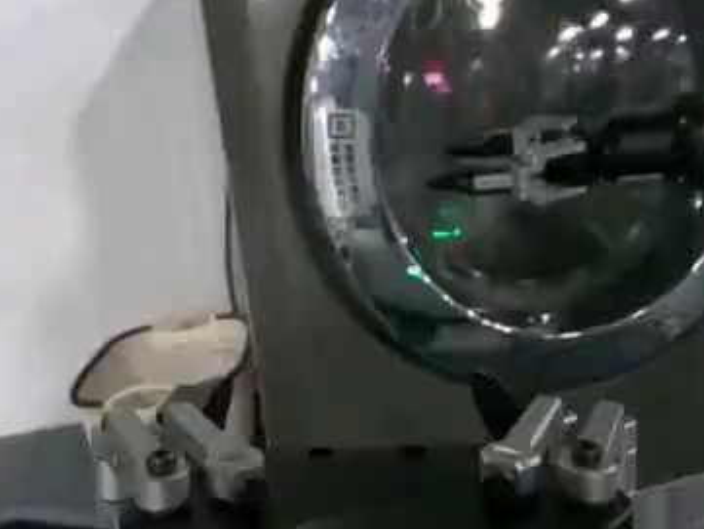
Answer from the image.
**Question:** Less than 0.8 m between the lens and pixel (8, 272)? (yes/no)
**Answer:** no

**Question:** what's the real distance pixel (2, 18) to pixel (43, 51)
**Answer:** approx. 0.084 m

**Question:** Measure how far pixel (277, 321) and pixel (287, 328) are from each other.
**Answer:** approx. 0.013 m

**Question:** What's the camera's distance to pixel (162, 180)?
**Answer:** approx. 1.145 m

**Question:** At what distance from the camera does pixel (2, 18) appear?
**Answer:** approx. 1.050 m

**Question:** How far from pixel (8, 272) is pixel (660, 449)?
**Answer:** approx. 1.053 m

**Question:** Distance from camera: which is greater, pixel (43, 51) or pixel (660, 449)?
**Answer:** pixel (43, 51)

